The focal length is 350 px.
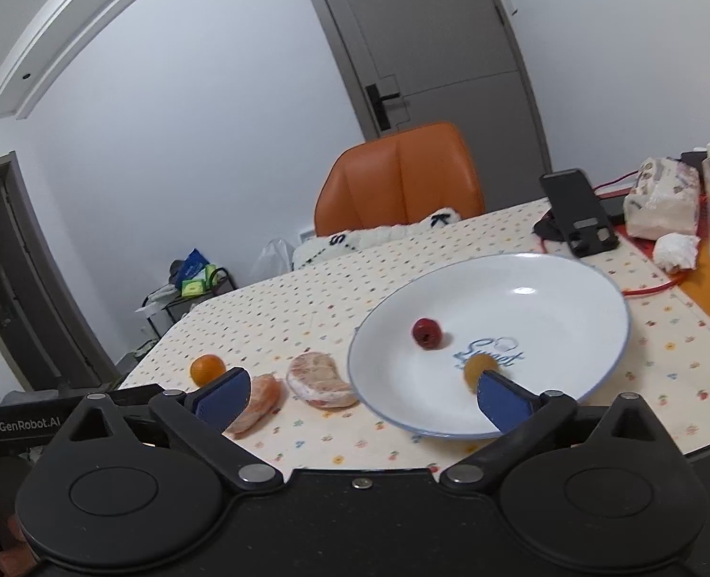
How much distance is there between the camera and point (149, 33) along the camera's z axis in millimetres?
1430

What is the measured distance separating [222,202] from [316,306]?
1664mm

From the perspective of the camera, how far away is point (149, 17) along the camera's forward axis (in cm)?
137.8

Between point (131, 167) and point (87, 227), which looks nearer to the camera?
point (131, 167)

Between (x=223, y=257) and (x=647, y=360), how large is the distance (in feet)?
6.920

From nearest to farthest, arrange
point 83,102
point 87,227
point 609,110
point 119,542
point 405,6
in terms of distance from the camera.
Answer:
point 119,542 < point 609,110 < point 405,6 < point 83,102 < point 87,227

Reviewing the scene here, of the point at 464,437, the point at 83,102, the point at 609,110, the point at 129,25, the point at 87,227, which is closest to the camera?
the point at 464,437

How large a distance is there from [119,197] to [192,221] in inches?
24.29

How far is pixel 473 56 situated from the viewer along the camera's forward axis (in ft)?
4.514

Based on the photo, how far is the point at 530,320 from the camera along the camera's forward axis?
0.264 meters

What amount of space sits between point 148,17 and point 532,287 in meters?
2.399

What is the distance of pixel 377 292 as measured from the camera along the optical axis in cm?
43.4

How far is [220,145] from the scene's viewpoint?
1728 millimetres

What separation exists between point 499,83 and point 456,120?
0.304 m

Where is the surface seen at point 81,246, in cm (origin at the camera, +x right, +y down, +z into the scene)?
(-211.6, -31.9, 212.6)

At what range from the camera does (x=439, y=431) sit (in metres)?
0.171

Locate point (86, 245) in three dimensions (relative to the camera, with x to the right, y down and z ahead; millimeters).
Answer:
(-2034, -321, 2112)

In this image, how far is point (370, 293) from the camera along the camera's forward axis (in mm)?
437

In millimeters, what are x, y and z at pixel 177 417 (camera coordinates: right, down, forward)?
(-43, 31, 74)

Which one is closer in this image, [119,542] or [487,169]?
[119,542]

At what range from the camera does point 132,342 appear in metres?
2.463

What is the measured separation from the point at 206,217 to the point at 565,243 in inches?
76.79

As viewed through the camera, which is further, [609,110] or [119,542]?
[609,110]
